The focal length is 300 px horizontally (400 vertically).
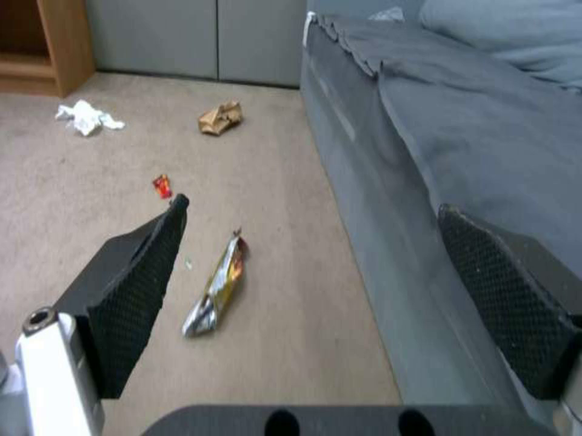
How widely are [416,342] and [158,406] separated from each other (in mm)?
349

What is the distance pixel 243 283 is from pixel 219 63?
109.8 centimetres

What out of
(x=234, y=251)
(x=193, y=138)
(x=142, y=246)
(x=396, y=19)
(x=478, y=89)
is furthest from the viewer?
(x=396, y=19)

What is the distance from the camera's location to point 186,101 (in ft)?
4.018

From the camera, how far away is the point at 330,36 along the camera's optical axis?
0.726 m

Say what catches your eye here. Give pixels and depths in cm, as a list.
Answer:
- silvery wrapper [219,287]: 51.8 cm

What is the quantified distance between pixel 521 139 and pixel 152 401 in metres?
0.530

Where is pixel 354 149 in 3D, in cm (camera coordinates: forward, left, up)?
(57.4, -12.5, 10.1)

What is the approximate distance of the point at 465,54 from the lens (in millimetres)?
708

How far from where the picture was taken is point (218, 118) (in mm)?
1021

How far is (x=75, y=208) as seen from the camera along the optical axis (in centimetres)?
67.1

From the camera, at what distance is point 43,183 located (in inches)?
28.49

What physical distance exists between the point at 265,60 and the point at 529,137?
4.150ft

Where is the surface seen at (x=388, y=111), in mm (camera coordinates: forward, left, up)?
(417, -139, 114)

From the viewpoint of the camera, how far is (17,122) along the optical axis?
928 mm

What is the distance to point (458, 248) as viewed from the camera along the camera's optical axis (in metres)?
0.110

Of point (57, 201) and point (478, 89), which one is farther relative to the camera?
point (57, 201)

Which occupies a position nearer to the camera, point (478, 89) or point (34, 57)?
point (478, 89)
